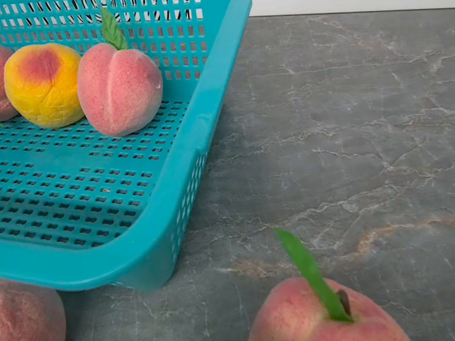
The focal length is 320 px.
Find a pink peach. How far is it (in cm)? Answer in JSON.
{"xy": [118, 75], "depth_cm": 26.5}
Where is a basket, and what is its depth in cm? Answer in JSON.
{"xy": [61, 208], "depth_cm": 26.8}
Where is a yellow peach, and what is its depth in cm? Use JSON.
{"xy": [41, 67], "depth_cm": 28.6}
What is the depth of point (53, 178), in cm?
29.0
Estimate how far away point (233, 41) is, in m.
0.197
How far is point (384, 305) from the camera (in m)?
0.189
